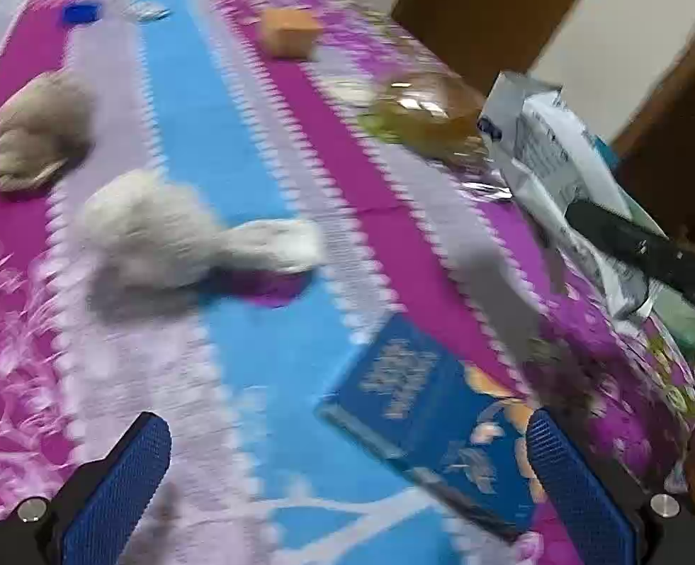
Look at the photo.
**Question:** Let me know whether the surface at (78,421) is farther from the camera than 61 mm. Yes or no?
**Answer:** yes

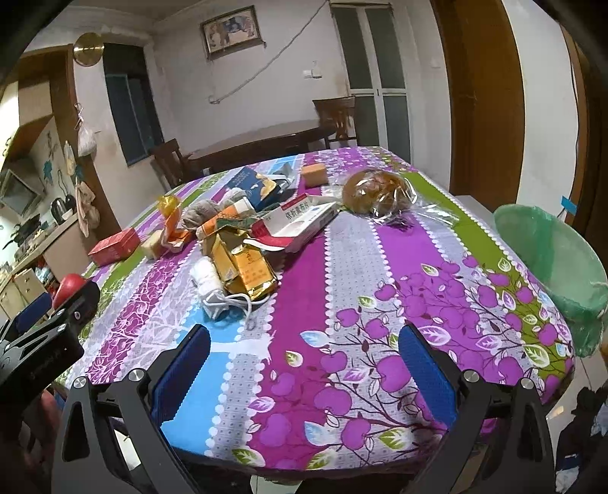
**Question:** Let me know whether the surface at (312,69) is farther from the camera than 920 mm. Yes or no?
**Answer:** yes

